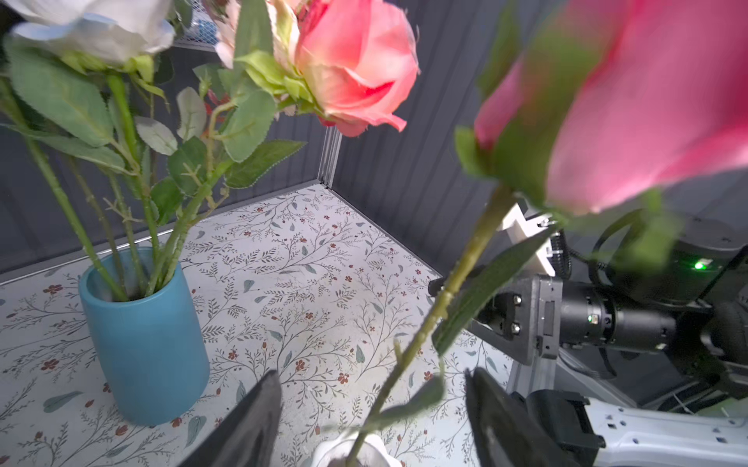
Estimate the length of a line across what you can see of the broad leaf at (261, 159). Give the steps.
Physical size ≈ 5.0 cm
Edge pixels: (227, 185), (288, 140)
Size in the image = √((288 - 227)² + (185 - 140)²) = 76 px
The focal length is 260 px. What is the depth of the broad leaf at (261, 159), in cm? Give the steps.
Depth = focal length · physical size / size in the image = 260 · 5.0 / 76 = 17.1 cm
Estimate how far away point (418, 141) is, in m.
0.684
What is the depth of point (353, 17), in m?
0.115
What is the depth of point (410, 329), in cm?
55.5
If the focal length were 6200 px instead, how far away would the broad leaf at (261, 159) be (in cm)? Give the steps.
Depth = focal length · physical size / size in the image = 6200 · 5.0 / 76 = 407.9 cm
